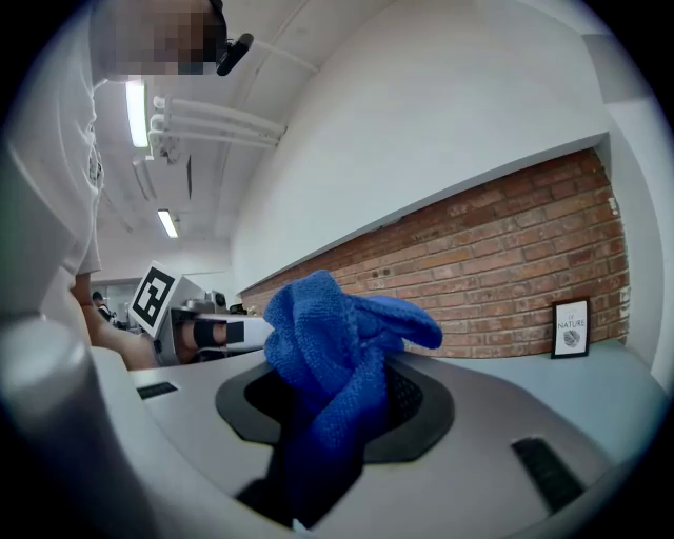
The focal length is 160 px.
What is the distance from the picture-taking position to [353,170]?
2.368 feet

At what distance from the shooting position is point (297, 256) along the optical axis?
1.172 m

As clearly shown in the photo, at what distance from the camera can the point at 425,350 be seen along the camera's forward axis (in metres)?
0.642

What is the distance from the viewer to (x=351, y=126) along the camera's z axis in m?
0.701

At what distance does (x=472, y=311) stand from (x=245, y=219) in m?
2.990

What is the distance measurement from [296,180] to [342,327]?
51.56 inches

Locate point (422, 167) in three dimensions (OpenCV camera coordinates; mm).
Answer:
(313, -363, 484)

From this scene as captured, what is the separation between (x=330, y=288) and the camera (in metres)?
0.088

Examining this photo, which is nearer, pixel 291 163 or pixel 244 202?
pixel 291 163

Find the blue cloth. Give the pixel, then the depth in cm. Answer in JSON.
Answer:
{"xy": [334, 346], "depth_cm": 7.8}

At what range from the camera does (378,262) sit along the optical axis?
823 mm

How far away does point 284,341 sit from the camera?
0.078 meters

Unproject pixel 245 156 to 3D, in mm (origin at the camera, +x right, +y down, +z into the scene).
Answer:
(-1265, -1555, 1783)

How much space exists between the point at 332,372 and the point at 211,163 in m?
2.974

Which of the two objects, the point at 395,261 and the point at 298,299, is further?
the point at 395,261

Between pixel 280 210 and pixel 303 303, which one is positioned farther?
pixel 280 210

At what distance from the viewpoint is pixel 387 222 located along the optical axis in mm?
711

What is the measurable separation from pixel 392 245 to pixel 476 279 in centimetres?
40.0
